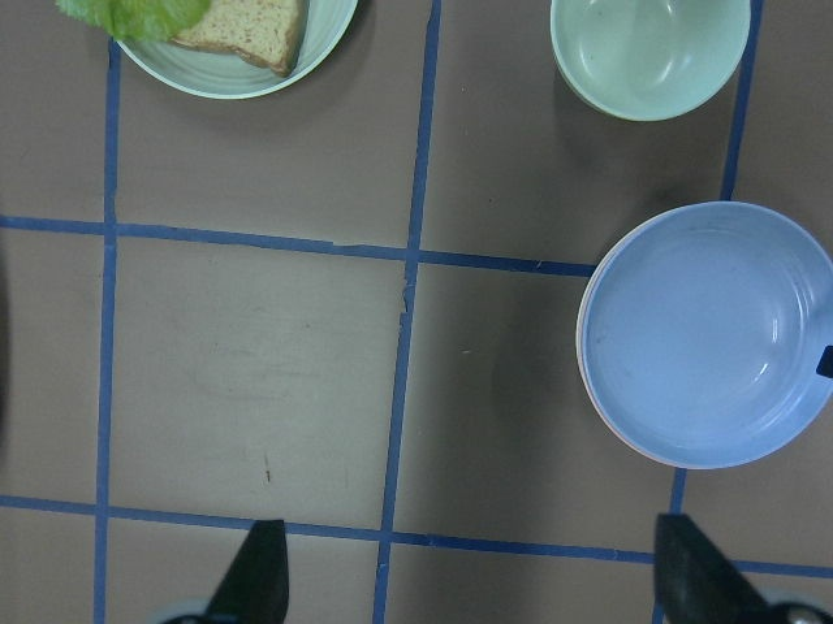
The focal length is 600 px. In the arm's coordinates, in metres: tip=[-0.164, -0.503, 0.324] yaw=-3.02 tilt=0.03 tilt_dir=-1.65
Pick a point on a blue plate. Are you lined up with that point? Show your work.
Blue plate: pixel (704, 332)
Where the gripper would land: (436, 349)
Gap right in the picture: about 0.216 m
Gap up in the picture: about 0.012 m
Picture right, in the arm's axes = (cos(yaw), sin(yaw)) = (cos(-3.02), sin(-3.02)) = (-0.993, -0.121)
Picture up, in the arm's axes = (-sin(yaw), cos(yaw)) = (0.121, -0.993)
Move = gap right * picture right + gap up * picture up = 0.216 * (-0.993, -0.121) + 0.012 * (0.121, -0.993) = (-0.213, -0.038) m
Target = tip + move = (-0.164, -0.503) + (-0.213, -0.038) = (-0.377, -0.541) m
Length of the move = sqrt((-0.213)^2 + (-0.038)^2) = 0.216 m
Lined up (within 0.02 m)? 0.216 >= 0.02, so no
